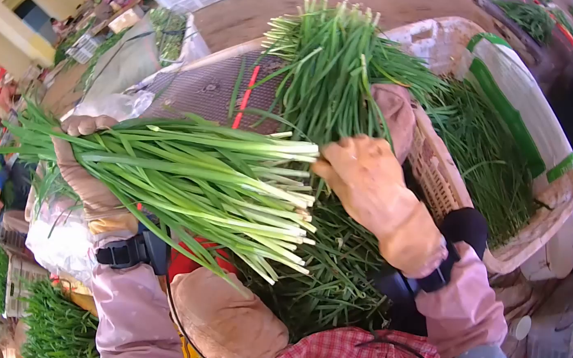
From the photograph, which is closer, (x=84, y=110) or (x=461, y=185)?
(x=461, y=185)

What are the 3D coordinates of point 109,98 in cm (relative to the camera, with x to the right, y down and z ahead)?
(-61.5, -29.3, 69.9)

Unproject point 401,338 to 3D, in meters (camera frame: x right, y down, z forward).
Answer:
(0.208, 0.265, 0.333)

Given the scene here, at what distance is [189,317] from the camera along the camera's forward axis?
0.362 metres

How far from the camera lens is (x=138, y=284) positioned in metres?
0.245

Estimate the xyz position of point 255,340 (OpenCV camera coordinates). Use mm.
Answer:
(-43, 291, 383)

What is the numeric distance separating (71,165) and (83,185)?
0.098 ft

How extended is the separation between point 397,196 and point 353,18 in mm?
478

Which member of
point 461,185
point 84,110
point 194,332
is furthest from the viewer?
point 84,110

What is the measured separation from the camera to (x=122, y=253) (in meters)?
0.244

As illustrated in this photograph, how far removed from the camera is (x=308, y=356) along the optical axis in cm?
31.5

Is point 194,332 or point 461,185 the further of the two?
point 461,185

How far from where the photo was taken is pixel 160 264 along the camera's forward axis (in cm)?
27.9

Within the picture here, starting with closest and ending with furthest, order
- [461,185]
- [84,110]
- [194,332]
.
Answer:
[194,332]
[461,185]
[84,110]

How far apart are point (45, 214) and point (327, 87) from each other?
0.894 metres

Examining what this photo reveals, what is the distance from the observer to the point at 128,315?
0.733 feet

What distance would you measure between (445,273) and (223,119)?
0.551m

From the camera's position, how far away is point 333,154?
0.899ft

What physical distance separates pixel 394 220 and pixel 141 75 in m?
1.005

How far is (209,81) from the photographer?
0.660 metres

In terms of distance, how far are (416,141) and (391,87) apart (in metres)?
0.184

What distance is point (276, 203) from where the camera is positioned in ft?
0.849
